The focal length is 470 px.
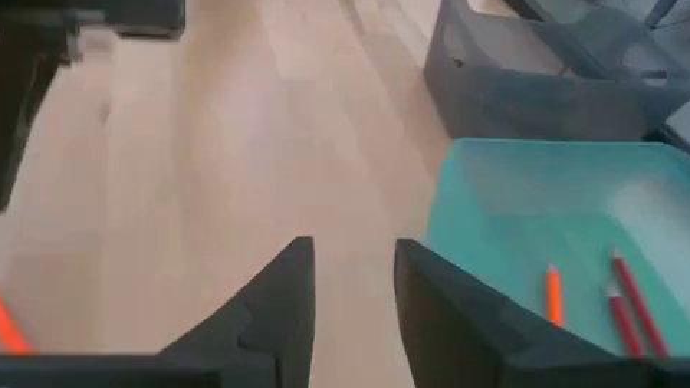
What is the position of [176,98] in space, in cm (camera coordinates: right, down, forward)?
(-13.6, -7.7, 36.5)

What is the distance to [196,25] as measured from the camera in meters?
0.439

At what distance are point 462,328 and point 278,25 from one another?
45.2cm

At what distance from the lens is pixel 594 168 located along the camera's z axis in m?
0.344

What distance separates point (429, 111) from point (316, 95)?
0.103m

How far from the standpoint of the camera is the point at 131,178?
30.4 cm

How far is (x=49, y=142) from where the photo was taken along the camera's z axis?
0.307m

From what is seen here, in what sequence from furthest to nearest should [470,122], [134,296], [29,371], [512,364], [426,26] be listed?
[426,26], [470,122], [134,296], [512,364], [29,371]

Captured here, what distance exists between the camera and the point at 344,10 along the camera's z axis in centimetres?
52.0

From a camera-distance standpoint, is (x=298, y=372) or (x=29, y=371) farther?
(x=298, y=372)

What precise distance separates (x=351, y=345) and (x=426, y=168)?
165mm

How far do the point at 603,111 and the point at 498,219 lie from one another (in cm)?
12.3

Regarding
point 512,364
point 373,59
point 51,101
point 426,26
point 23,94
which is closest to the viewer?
point 512,364

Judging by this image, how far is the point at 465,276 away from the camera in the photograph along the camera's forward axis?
0.084m

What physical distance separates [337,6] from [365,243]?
325 millimetres

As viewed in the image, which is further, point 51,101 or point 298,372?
point 51,101

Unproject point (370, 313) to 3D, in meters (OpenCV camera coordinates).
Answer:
(0.014, 0.071, 0.279)

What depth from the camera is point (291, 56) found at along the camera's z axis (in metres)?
0.438

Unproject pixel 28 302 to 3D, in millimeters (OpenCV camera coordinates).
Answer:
(-168, 58, 236)

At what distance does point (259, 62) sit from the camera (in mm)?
422

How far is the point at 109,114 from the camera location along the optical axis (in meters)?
0.338

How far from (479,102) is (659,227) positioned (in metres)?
0.172

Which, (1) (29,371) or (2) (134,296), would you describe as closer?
(1) (29,371)
